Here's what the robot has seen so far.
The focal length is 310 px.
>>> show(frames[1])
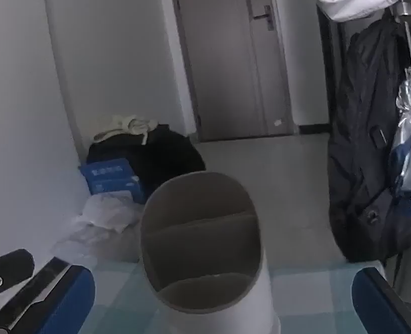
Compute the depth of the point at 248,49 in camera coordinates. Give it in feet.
7.9 feet

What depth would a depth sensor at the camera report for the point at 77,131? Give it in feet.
4.8 feet

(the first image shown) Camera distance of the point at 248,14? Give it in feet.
7.5 feet

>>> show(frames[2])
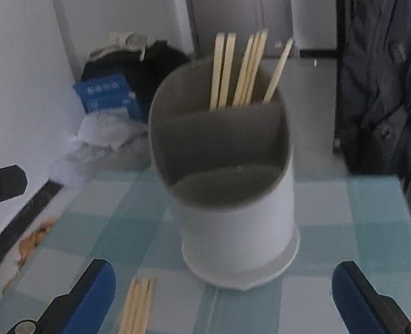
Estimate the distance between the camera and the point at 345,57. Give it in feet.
1.5 feet

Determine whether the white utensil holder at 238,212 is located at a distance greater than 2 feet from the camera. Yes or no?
No

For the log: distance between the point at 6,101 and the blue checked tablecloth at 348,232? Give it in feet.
3.9 feet

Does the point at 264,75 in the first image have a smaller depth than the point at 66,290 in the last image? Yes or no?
No

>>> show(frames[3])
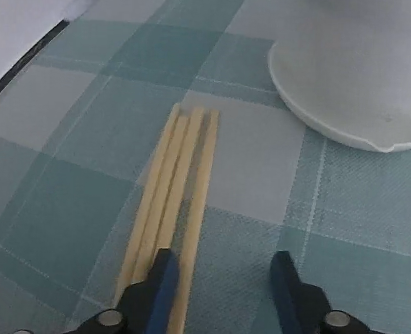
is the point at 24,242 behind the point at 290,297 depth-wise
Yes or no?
Yes

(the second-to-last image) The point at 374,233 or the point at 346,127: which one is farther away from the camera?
The point at 346,127

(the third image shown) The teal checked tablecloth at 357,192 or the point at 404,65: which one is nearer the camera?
The point at 404,65

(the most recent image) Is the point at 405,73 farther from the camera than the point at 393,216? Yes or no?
No

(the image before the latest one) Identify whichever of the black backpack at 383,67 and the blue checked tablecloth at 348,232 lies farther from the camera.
The black backpack

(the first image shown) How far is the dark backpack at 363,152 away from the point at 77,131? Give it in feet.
4.4 feet

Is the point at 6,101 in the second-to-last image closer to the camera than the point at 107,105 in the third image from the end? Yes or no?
Yes

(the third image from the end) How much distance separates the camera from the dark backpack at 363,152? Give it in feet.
1.5 feet

